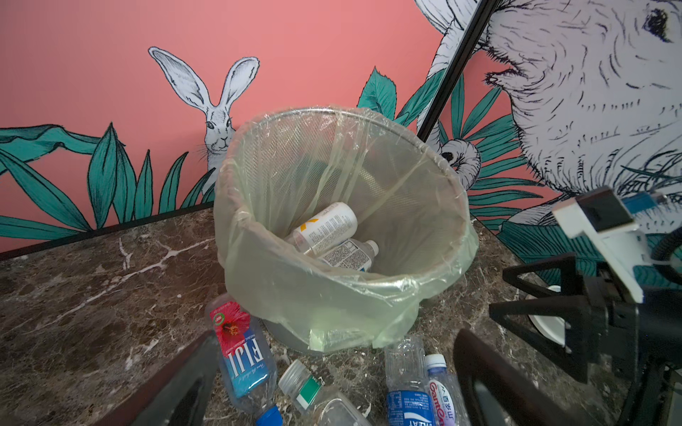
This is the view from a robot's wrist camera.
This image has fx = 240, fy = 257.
Estimate, in the real 3D scene, the distance from pixel 312,100 to pixel 137,341.
~52.3 cm
How far does the camera sit from pixel 472,335?
Its depth is about 8.6 cm.
How far away does pixel 137,341 sit from the point where this was shot?
Depth: 35.6 cm.
